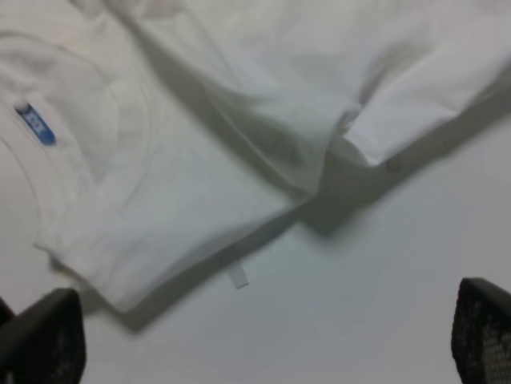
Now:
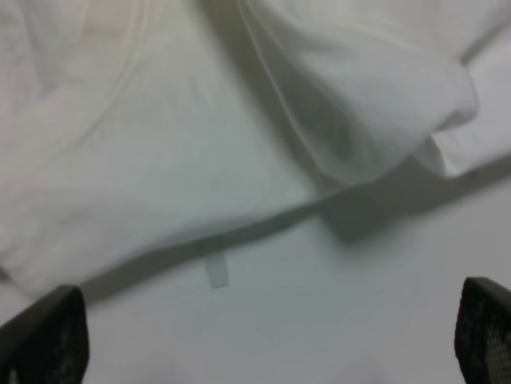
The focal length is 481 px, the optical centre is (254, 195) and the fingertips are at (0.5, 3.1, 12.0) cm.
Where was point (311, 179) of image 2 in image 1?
[285, 193]
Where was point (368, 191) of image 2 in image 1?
[329, 195]
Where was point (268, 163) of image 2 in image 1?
[253, 188]
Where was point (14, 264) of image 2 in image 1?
[100, 284]
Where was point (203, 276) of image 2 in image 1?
[228, 283]
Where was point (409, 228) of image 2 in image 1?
[365, 216]
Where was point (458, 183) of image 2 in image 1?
[389, 177]
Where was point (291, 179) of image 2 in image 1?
[272, 196]
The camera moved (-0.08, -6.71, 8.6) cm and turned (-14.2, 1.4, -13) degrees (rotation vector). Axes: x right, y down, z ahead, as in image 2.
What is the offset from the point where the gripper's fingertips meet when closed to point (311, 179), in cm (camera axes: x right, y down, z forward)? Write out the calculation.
Match in image 1: (285, 193)
Lens distortion: small
Without the rotation = (285, 193) rotated by (14.2, -1.4, 13) degrees = (287, 78)
Disparity in y = 78 − 179 = -101 px
Pixels from centre = 78 − 195 = -117 px
Depth = (focal length × move down − pixels from centre × move ahead) ÷ disparity = (481 × (-6.71) − (-117) × 8.6) ÷ (-101) = (-3227.51 − (-1006.2)) ÷ (-101) = -2221.31 ÷ (-101) = 22.0 cm
Right of the camera = (x − centre x) × depth ÷ focal length = (311 − 254) × 22.0 ÷ 481 = 2.6 cm
Down from the camera = (y − centre y) × depth ÷ focal length = (179 − 195) × 22.0 ÷ 481 = -0.7 cm
Offset = (right, down, depth) − fingertips = (2.6, -0.7, 22.0) − (0.5, 3.1, 12.0) = (2.1, -3.8, 10.0) cm
Between the fingers? no
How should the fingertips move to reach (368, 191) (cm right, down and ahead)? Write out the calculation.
Match in image 1: (329, 195)
Lens distortion: small
Without the rotation = (329, 195) rotated by (14.2, -1.4, 13) degrees = (331, 91)
Disparity in y = 91 − 191 = -100 px
Pixels from centre = 91 − 195 = -104 px
Depth = (focal length × move down − pixels from centre × move ahead) ÷ disparity = (481 × (-6.71) − (-104) × 8.6) ÷ (-100) = (-3227.51 − (-894.4)) ÷ (-100) = -2333.11 ÷ (-100) = 23.3 cm
Right of the camera = (x − centre x) × depth ÷ focal length = (368 − 254) × 23.3 ÷ 481 = 5.5 cm
Down from the camera = (y − centre y) × depth ÷ focal length = (191 − 195) × 23.3 ÷ 481 = -0.2 cm
Offset = (right, down, depth) − fingertips = (5.5, -0.2, 23.3) − (0.5, 3.1, 12.0) = (5.0, -3.3, 11.3) cm
Between the fingers? no
